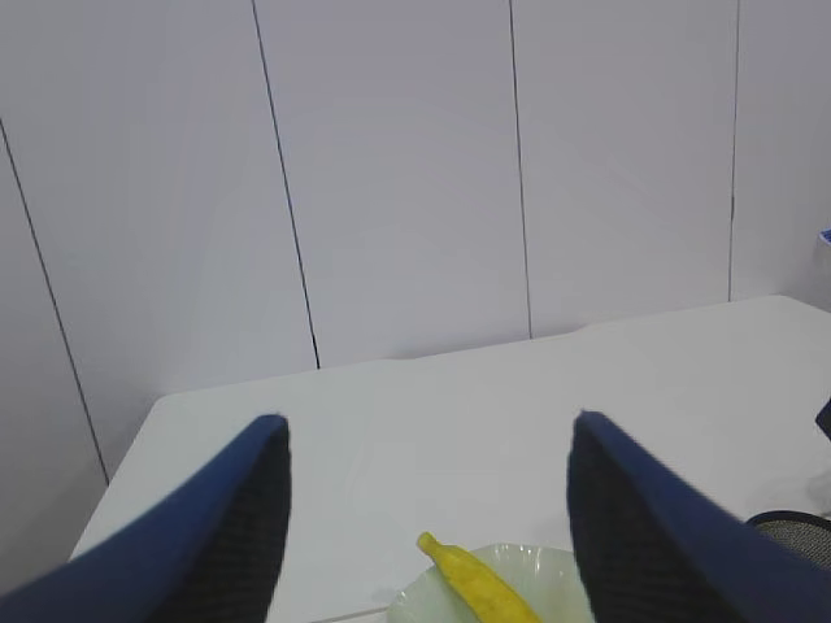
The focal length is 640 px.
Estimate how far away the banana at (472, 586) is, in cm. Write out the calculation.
Real size ≈ 3.3 cm
Endpoints: (462, 597), (490, 569)
Size in pixels = √((490 - 462)² + (597 - 569)²) = 40 px
Distance from the camera = focal length × real size / size in pixels = 640 × 3.3 / 40 = 52.8 cm
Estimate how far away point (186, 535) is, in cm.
7.8
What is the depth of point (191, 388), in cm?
111.8
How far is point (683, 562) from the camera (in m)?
0.074
